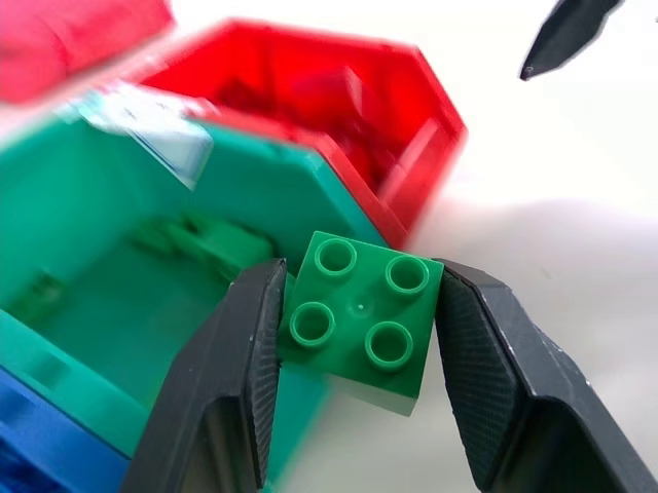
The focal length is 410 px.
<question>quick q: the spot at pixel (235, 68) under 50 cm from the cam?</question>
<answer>Yes</answer>
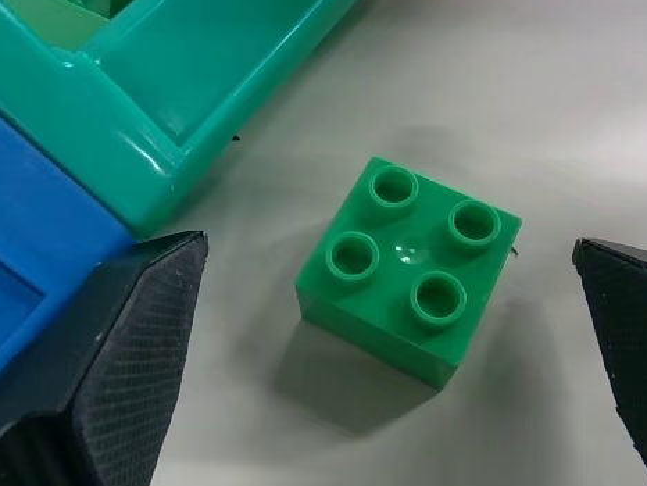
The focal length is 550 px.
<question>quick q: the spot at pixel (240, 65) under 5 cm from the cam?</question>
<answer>No</answer>
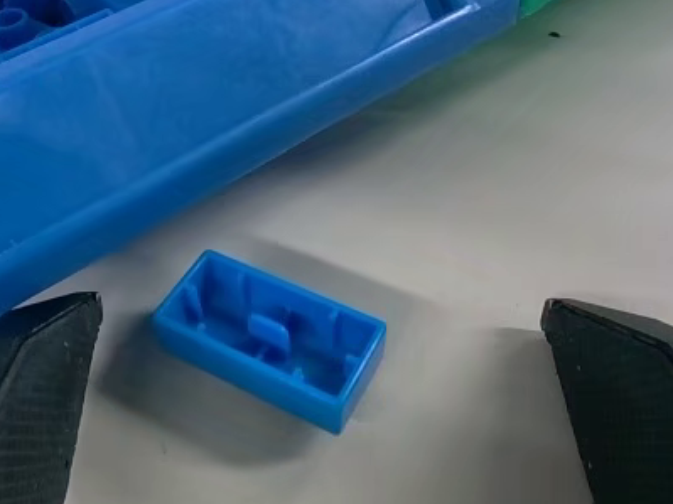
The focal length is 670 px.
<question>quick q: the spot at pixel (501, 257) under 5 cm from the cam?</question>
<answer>No</answer>
